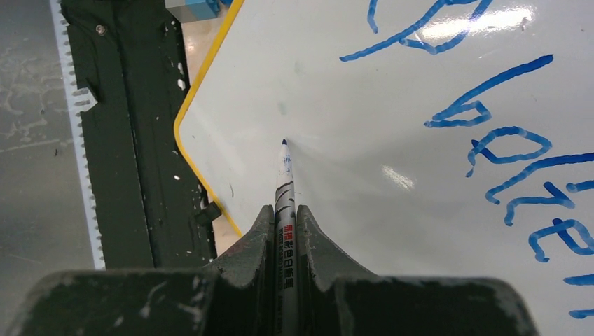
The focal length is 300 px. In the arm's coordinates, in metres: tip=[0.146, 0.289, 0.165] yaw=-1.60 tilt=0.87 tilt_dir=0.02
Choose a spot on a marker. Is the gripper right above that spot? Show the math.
Marker: at (285, 227)
Where the gripper would land: (300, 191)
Gap right in the picture ~ 0.001 m
Gap up in the picture ~ -0.001 m
Picture right, in the arm's axes = (cos(yaw), sin(yaw)) = (cos(-1.60), sin(-1.60)) = (-0.029, -1.000)
Picture up, in the arm's axes = (-sin(yaw), cos(yaw)) = (1.000, -0.029)
Move = gap right * picture right + gap up * picture up = 0.001 * (-0.029, -1.000) + (-0.001) * (1.000, -0.029) = (-0.001, -0.001) m
Goal = tip + move = (0.146, 0.289) + (-0.001, -0.001) = (0.145, 0.288) m
Distance to move = sqrt((-0.001)**2 + (-0.001)**2) = 0.001 m
Lined up (within 0.02 m)? 0.001 < 0.02, so yes
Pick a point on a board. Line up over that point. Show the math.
Board: at (429, 112)
Where the gripper would land: (300, 191)
Gap right in the picture ~ 0.065 m
Gap up in the picture ~ 0.048 m
Picture right, in the arm's axes = (cos(yaw), sin(yaw)) = (cos(-1.60), sin(-1.60)) = (-0.029, -1.000)
Picture up, in the arm's axes = (-sin(yaw), cos(yaw)) = (1.000, -0.029)
Move = gap right * picture right + gap up * picture up = 0.065 * (-0.029, -1.000) + 0.048 * (1.000, -0.029) = (0.046, -0.066) m
Goal = tip + move = (0.146, 0.289) + (0.046, -0.066) = (0.192, 0.223) m
Distance to move = sqrt(0.046**2 + (-0.066)**2) = 0.080 m
Already lined up (within 0.02 m)? 0.080 >= 0.02, so no
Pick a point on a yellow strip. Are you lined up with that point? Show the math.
Yellow strip: at (192, 89)
Where the gripper would land: (300, 191)
Gap right in the picture ~ -0.078 m
Gap up in the picture ~ 0.081 m
Picture right, in the arm's axes = (cos(yaw), sin(yaw)) = (cos(-1.60), sin(-1.60)) = (-0.029, -1.000)
Picture up, in the arm's axes = (-sin(yaw), cos(yaw)) = (1.000, -0.029)
Move = gap right * picture right + gap up * picture up = -0.078 * (-0.029, -1.000) + 0.081 * (1.000, -0.029) = (0.083, 0.076) m
Goal = tip + move = (0.146, 0.289) + (0.083, 0.076) = (0.229, 0.365) m
Distance to move = sqrt(0.083**2 + 0.076**2) = 0.113 m
Lined up (within 0.02 m)? 0.113 >= 0.02, so no
